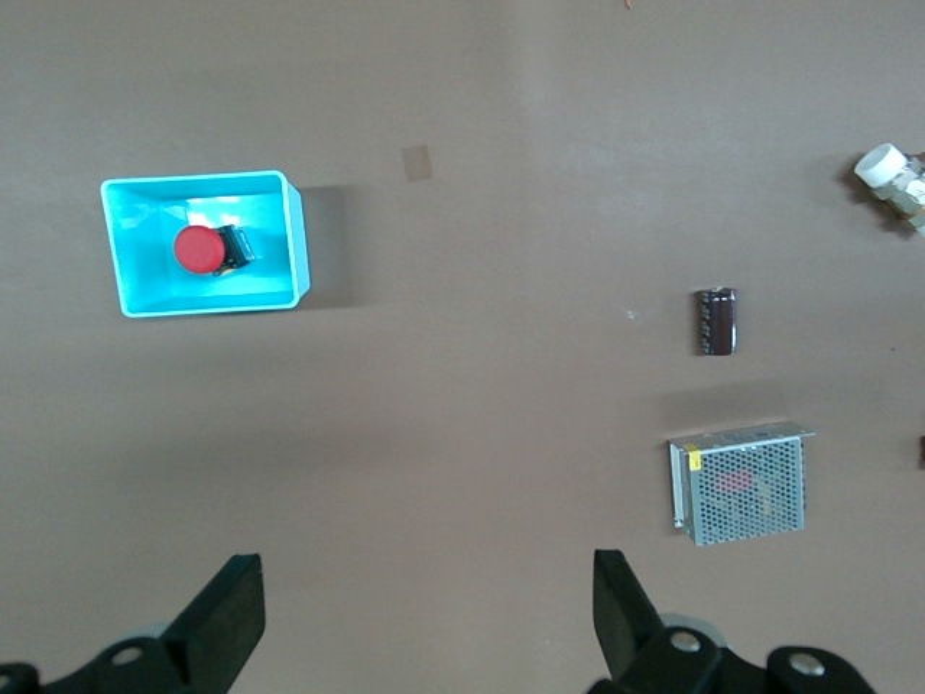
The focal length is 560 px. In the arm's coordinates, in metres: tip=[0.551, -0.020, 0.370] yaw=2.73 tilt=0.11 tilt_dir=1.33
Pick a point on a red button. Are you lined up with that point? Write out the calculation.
Red button: at (197, 245)
Where the gripper would land: (448, 341)
Gap right in the image ≈ -0.194 m
Gap up in the image ≈ 0.095 m
Image right, in the arm's axes = (cos(yaw), sin(yaw)) = (cos(2.73), sin(2.73)) = (-0.916, 0.400)
Image up, in the arm's axes = (-sin(yaw), cos(yaw)) = (-0.400, -0.916)
Move = gap right × image right + gap up × image up = -0.194 × (-0.916, 0.400) + 0.095 × (-0.400, -0.916) = (0.140, -0.165) m
Target = tip + move = (0.551, -0.020) + (0.140, -0.165) = (0.691, -0.185) m
Length of the move = √(0.140² + (-0.165)²) = 0.216 m
Lined up (within 0.02 m)? 0.216 ≥ 0.02, so no
